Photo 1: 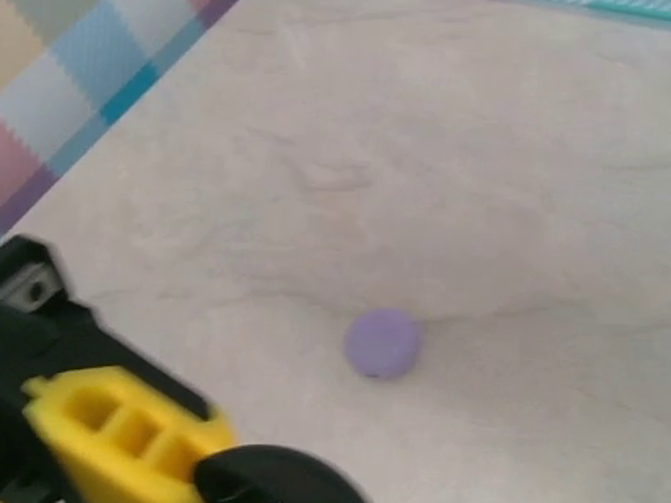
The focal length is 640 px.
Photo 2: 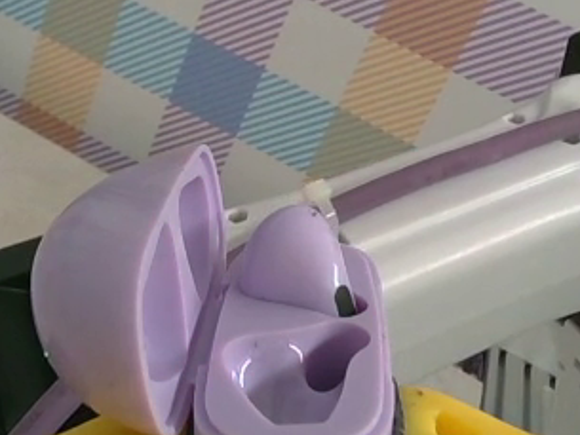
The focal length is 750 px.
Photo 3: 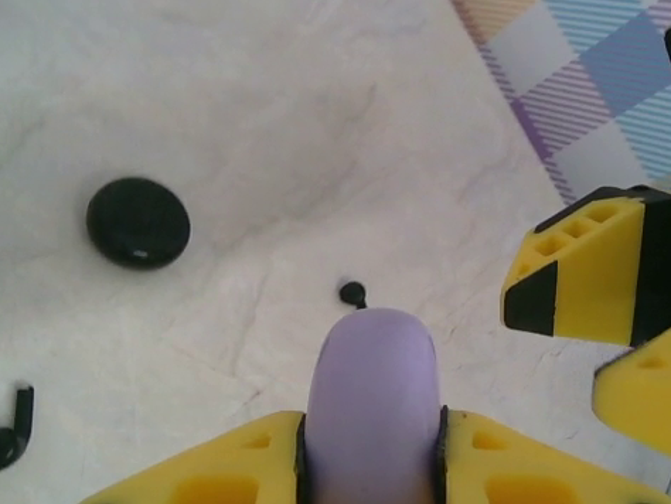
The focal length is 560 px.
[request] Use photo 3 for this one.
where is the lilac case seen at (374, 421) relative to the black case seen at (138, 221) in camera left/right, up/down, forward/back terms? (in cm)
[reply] Right: 11.2 cm, then down: 3.2 cm, then back: 19.4 cm.
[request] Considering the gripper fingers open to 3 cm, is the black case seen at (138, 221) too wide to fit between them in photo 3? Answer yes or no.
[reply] Yes.
